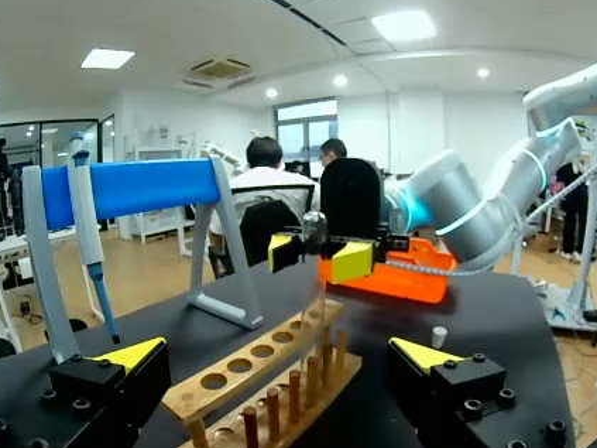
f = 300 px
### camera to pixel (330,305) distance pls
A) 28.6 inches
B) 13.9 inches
B

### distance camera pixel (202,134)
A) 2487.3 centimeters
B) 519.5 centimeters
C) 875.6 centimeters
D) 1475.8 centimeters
B

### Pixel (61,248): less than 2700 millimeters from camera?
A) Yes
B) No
B

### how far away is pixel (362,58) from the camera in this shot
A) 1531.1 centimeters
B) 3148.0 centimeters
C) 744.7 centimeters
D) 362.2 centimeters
D

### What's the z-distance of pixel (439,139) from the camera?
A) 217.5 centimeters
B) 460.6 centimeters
B

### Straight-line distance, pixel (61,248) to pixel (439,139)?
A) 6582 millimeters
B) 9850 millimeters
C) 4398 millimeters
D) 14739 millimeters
A

